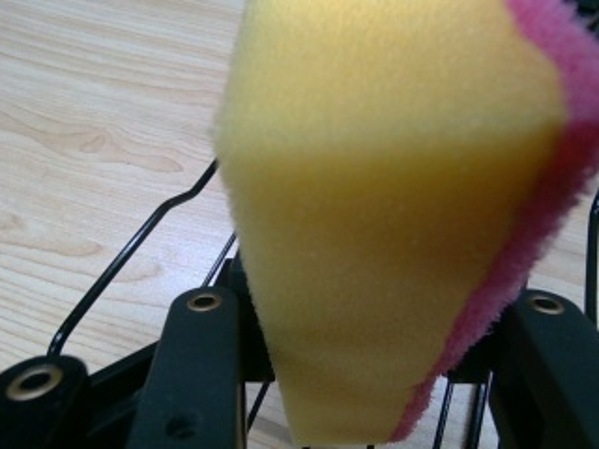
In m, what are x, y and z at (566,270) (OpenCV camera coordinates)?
(0.122, 0.021, 0.180)

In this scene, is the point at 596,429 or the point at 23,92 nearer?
the point at 596,429

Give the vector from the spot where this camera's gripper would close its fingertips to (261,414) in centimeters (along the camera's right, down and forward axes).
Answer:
(-2.8, 6.5, 4.2)

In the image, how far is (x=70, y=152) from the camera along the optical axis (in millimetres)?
237

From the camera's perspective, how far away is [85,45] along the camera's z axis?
29.7 cm

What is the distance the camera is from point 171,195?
0.216 meters

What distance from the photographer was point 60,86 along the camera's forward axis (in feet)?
0.890

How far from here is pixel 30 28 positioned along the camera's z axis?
0.312 m

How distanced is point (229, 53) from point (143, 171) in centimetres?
11.3

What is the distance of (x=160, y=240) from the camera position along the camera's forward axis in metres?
0.200

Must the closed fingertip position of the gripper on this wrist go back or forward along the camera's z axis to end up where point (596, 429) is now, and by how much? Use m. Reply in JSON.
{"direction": "back", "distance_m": 0.067}

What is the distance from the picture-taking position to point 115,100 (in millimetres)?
261

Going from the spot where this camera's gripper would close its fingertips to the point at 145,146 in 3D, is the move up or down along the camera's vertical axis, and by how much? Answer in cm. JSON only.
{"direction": "up", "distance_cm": 5.1}

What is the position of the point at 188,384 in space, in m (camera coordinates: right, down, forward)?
(-0.015, 0.021, 0.054)

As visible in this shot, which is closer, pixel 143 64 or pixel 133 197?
pixel 133 197

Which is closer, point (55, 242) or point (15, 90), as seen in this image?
point (55, 242)

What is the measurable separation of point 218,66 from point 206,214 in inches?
4.85

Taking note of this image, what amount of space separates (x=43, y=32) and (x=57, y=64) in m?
0.045

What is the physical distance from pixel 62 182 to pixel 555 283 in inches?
9.90

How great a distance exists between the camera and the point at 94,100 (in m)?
0.262

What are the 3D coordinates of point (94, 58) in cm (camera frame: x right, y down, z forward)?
(-14.2, -11.5, 28.7)

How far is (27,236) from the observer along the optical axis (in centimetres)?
20.6

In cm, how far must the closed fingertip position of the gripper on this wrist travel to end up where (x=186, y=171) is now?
14.0

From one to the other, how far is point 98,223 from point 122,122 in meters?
0.074

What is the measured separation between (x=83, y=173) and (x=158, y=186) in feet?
0.147

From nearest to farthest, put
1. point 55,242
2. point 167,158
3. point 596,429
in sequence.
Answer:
point 596,429, point 55,242, point 167,158

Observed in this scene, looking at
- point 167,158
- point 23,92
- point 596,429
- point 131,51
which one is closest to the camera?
point 596,429
